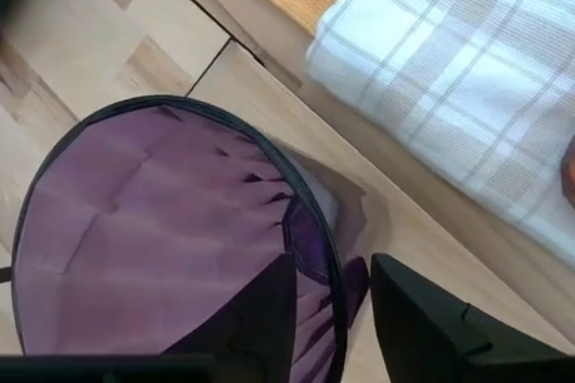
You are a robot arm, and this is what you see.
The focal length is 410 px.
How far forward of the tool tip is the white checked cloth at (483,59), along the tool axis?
Around 142 millimeters to go.
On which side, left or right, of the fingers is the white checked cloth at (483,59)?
Going by the photo, right.
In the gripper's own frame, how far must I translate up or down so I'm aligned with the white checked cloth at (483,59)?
It's 50 millimeters up.
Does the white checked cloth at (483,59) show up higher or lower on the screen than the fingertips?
In the picture, the white checked cloth at (483,59) appears higher than the fingertips.
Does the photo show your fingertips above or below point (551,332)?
The fingertips appear above point (551,332) in the photo.
